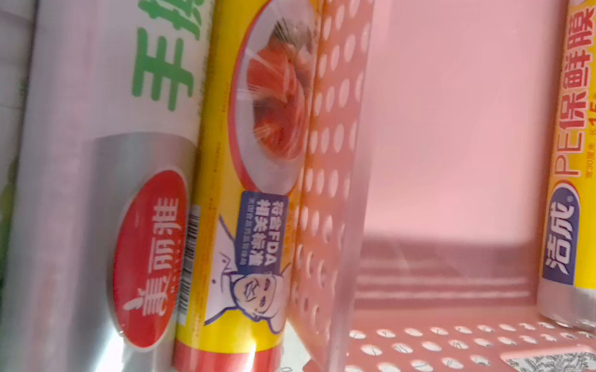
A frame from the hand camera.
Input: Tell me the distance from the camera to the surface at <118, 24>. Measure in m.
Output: 0.135
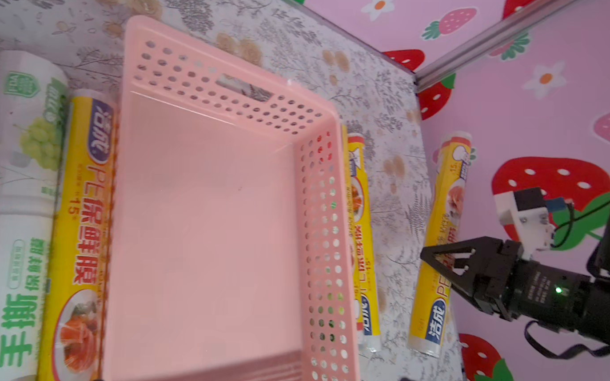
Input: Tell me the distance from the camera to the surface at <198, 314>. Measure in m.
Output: 0.287
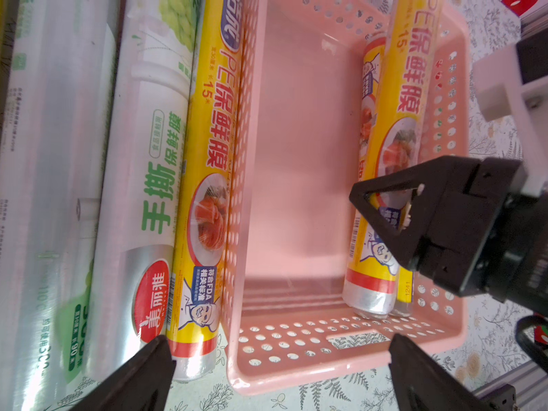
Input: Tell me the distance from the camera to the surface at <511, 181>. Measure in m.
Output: 0.106
